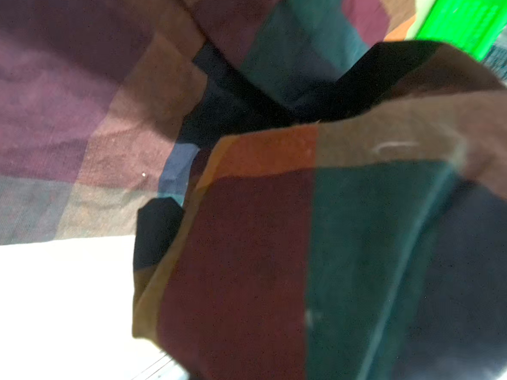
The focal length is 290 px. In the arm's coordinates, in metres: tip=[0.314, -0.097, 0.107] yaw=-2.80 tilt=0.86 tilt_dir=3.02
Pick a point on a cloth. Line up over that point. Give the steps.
Cloth: pixel (54, 52)
Spot straight below the gripper: (91, 179)
Gap right in the image ≈ 0.006 m, ignoring height (the point only appears left of the landing spot because of the viewpoint)
Gap up in the image ≈ 0.058 m
Image right, in the arm's axes = (cos(yaw), sin(yaw)) = (cos(-2.80), sin(-2.80)) = (-0.942, -0.335)
Image up, in the arm's axes = (-sin(yaw), cos(yaw)) = (0.335, -0.942)
Move = gap right * image right + gap up * image up = 0.006 * (-0.942, -0.335) + 0.058 * (0.335, -0.942) = (0.014, -0.057) m
Target = tip + move = (0.314, -0.097) + (0.014, -0.057) = (0.328, -0.154) m
Distance to move = sqrt(0.014^2 + (-0.057)^2) = 0.059 m
Lined up already (within 0.02 m)? 0.059 >= 0.02, so no
